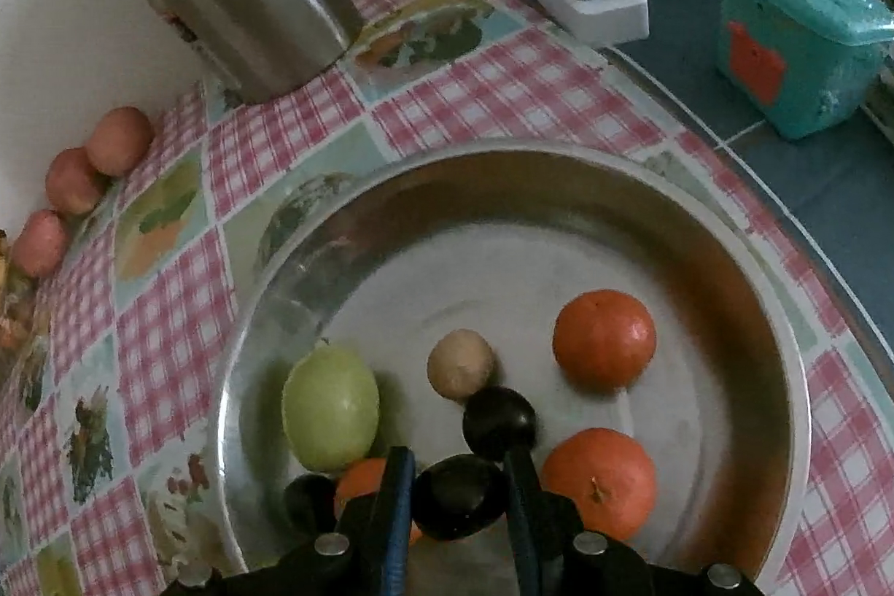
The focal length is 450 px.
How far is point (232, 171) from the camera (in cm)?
27.3
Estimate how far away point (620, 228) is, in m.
0.168
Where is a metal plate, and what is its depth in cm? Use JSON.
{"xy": [482, 237], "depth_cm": 19.4}
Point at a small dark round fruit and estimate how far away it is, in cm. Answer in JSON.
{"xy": [498, 418], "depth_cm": 15.4}
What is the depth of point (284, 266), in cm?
18.9
